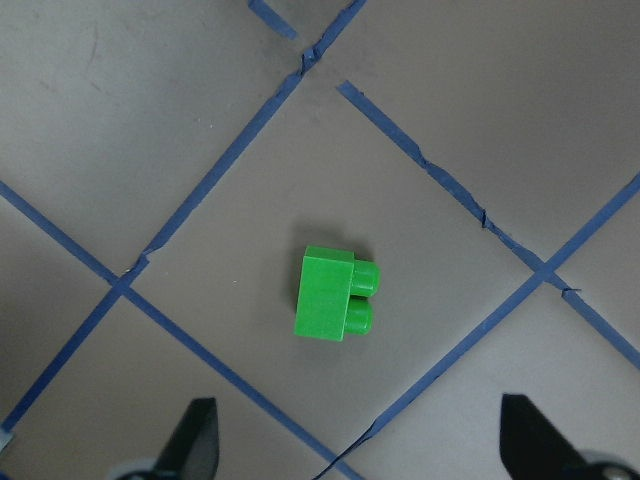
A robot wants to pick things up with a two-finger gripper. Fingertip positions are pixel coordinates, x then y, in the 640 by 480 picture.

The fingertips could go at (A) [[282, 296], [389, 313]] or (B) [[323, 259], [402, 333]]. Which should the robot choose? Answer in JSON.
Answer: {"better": "A", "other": "finger_hits_object"}

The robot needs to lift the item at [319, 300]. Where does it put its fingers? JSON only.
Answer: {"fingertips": [[288, 282], [387, 297]]}

